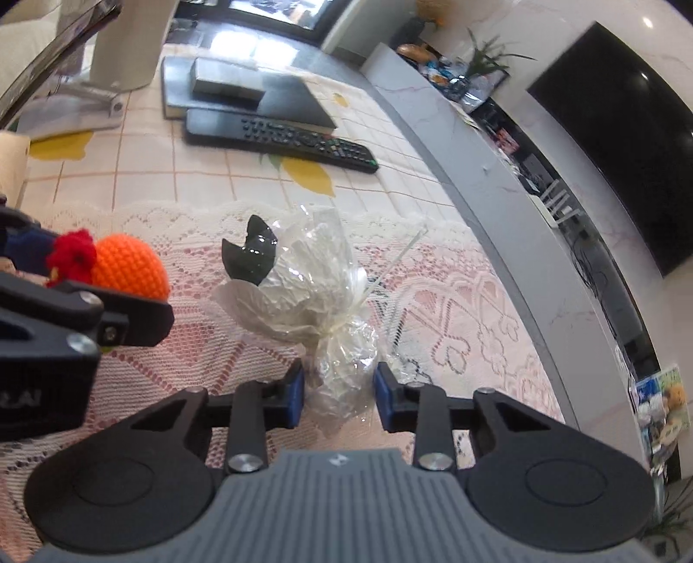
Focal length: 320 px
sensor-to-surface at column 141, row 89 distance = 0.25 metres
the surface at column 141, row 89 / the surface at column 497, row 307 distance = 0.48 metres
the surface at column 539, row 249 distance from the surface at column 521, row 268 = 0.13 metres
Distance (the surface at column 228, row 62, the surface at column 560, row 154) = 1.70 metres
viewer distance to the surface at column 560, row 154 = 1.32 metres
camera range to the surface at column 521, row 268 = 1.40 metres
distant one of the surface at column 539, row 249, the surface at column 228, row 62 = the surface at column 539, row 249
